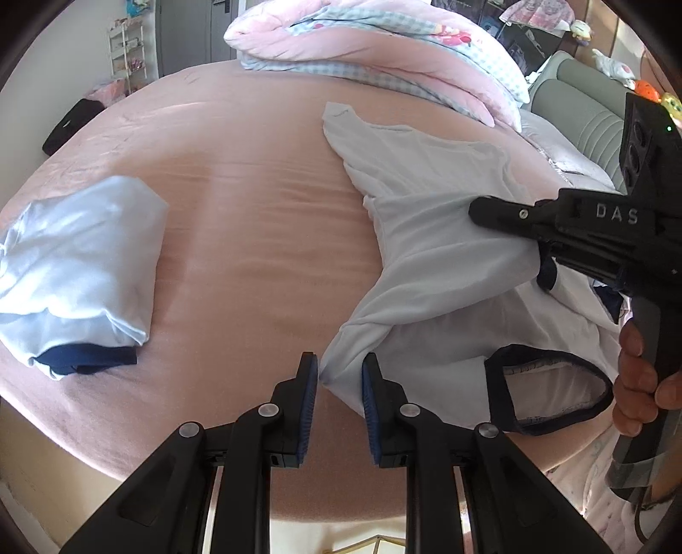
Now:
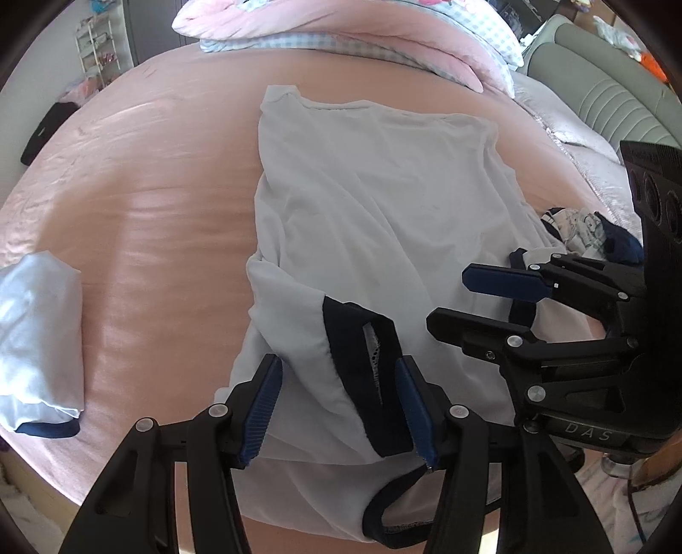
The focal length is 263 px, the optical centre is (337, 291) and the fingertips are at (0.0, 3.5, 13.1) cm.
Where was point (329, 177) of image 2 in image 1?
[400, 175]
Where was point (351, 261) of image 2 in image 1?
[428, 234]
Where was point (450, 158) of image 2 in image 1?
[479, 174]
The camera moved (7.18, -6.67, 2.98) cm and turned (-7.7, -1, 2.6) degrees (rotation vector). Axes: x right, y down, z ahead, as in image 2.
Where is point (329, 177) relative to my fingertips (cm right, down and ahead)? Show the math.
Match in image 1: (400, 175)
Lens distortion: too large to triangulate
Depth: about 20.8 cm
Right of the camera: about -0.7 cm
Down from the camera: about -9.6 cm
From the fingertips = (right, down, depth) - fingertips = (-0.7, -9.6, 20.8) - (0.0, 3.5, 13.1) = (-0.7, -13.1, 7.7) cm
Between the fingers? no
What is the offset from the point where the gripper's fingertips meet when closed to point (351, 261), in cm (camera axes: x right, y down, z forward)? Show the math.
Match in image 1: (428, 234)
Lens distortion: too large to triangulate
Depth: about 16.2 cm
Right of the camera = (x - centre x) * depth / focal length = (351 - 337) * 16.2 / 263 = 0.9 cm
Down from the camera = (y - centre y) * depth / focal length = (261 - 291) * 16.2 / 263 = -1.8 cm
From the fingertips = (right, down, depth) - fingertips = (0.9, -1.8, 16.2) - (0.0, 3.5, 13.1) = (0.9, -5.3, 3.1) cm
Between the fingers? no
